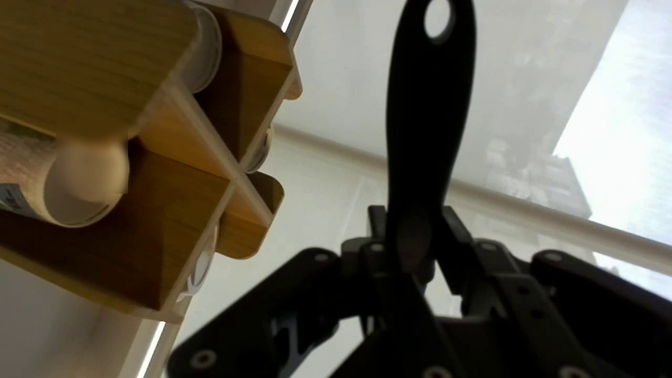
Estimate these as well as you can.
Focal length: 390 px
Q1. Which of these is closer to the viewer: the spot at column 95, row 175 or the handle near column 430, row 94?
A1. the handle near column 430, row 94

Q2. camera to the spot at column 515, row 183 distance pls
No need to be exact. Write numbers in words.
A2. eighty-eight centimetres

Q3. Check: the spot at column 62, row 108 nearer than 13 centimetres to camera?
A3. no

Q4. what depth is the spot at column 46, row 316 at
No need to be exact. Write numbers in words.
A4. seventy-five centimetres

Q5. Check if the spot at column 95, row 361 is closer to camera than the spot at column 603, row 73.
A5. no

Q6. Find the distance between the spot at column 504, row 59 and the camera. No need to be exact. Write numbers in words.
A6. seventy-four centimetres

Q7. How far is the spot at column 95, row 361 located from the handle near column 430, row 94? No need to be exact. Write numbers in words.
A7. one hundred centimetres

